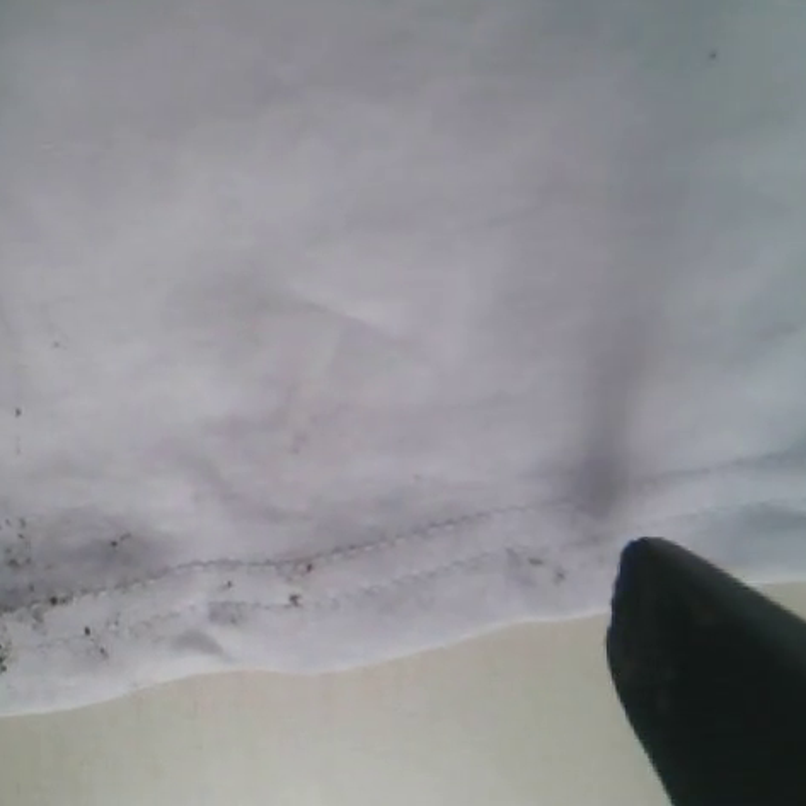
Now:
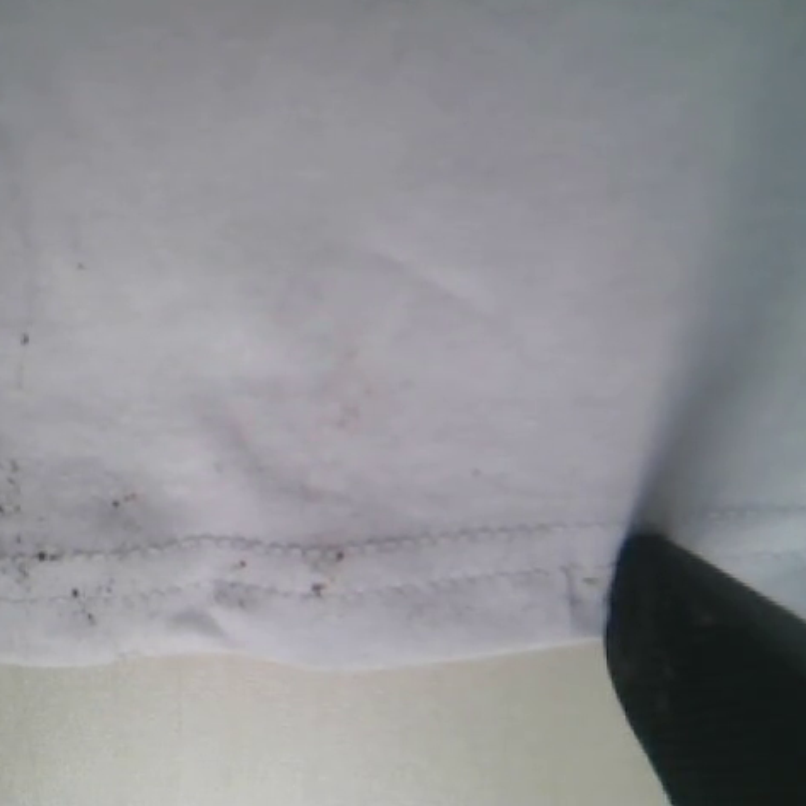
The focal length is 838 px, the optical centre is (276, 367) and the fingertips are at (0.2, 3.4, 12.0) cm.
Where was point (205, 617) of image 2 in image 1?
[203, 637]
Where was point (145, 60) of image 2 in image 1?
[88, 168]
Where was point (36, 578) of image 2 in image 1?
[50, 622]
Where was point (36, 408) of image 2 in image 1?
[34, 469]
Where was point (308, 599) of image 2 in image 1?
[288, 609]
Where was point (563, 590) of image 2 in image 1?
[512, 570]
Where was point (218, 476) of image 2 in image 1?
[198, 508]
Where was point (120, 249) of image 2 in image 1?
[87, 326]
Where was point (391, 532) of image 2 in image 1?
[352, 540]
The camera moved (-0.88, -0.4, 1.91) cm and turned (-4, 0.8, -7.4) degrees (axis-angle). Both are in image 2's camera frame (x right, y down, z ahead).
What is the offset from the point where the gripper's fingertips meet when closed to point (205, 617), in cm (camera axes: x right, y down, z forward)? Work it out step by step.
Match in image 1: (203, 637)
Lens distortion: small
Without the rotation = (203, 637) rotated by (4, -0.8, 7.4) degrees = (163, 562)
Disparity in y = 562 - 617 = -55 px
Pixels from centre = 562 - 367 = 195 px
Depth = (focal length · move down - pixels from centre · move ahead) / disparity = (838 · (-0.4) - 195 · 1.91) / (-55) = (-335.2 - 372.45) / (-55) = -707.65 / (-55) = 12.9 cm
Right of the camera = (x - centre x) · depth / focal length = (205 - 276) · 12.9 / 838 = -1.1 cm
Down from the camera = (y - centre y) · depth / focal length = (617 - 367) · 12.9 / 838 = 3.8 cm
Offset = (right, down, depth) - fingertips = (-1.1, 3.8, 12.9) - (0.2, 3.4, 12.0) = (-1.3, 0.4, 0.9) cm
Between the fingers? maybe
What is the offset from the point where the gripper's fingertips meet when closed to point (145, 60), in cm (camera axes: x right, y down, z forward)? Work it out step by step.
Match in image 1: (88, 168)
Lens distortion: small
Without the rotation = (88, 168) rotated by (4, -0.8, 7.4) degrees = (103, 80)
Disparity in x = 103 - 145 = -42 px
Pixels from centre = 103 - 276 = -173 px
Depth = (focal length · move right - pixels from centre · move ahead) / disparity = (838 · (-0.88) - (-173) · 1.91) / (-42) = (-737.44 - (-330.43)) / (-42) = -407.01 / (-42) = 9.7 cm
Right of the camera = (x - centre x) · depth / focal length = (145 - 276) · 9.7 / 838 = -1.5 cm
Down from the camera = (y - centre y) · depth / focal length = (60 - 367) · 9.7 / 838 = -3.6 cm
Offset = (right, down, depth) - fingertips = (-1.5, -3.6, 9.7) - (0.2, 3.4, 12.0) = (-1.7, -7.0, -2.3) cm
Between the fingers? no
